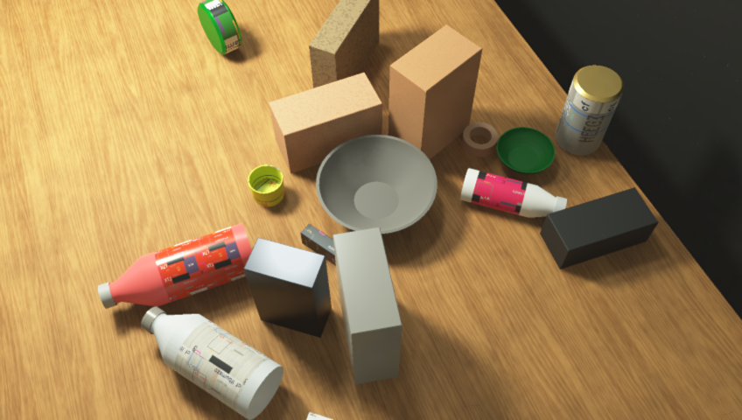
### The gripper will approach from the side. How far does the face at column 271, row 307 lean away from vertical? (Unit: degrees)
0 deg.

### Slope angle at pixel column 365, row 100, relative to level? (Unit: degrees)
0 deg.

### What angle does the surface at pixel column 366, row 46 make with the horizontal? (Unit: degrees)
90 deg.

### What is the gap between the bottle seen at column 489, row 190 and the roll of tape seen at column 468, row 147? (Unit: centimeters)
5 centimeters.

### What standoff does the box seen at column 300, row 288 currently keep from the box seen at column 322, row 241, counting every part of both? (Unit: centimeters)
6 centimeters.

